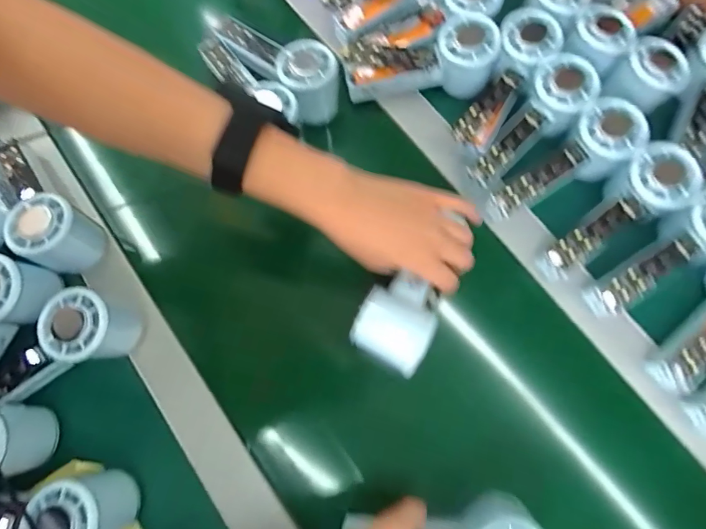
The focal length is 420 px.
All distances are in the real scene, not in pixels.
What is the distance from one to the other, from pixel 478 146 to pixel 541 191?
0.072 meters

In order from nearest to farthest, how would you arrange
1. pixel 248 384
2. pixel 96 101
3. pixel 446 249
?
pixel 96 101, pixel 446 249, pixel 248 384

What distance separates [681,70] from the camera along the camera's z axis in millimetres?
403

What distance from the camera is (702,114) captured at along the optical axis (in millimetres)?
413

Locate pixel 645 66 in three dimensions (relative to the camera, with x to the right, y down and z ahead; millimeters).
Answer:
(282, -191, 410)

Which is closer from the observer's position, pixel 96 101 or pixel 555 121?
pixel 96 101

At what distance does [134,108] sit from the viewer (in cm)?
26.3

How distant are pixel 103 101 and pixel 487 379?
66.1 cm

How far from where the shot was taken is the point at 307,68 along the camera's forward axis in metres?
0.409

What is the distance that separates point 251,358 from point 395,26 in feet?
1.765

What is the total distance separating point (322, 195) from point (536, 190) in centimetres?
21.9

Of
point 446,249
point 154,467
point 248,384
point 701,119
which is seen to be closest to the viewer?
point 446,249

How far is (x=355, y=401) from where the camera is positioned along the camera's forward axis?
718 millimetres

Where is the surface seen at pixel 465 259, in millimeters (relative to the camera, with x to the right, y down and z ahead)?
(93, -4, 351)

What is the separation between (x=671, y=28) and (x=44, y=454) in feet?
2.352

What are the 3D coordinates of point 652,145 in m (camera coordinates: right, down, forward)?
(0.265, -0.106, 0.376)

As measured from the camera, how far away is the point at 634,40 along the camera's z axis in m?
0.408

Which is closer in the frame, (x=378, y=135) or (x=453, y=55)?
(x=453, y=55)

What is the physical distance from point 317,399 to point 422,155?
17.90 inches

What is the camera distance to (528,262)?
0.404 m

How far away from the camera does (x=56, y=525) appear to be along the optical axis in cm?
29.7

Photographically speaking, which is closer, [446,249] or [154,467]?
[446,249]

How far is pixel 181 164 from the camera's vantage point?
0.286 m
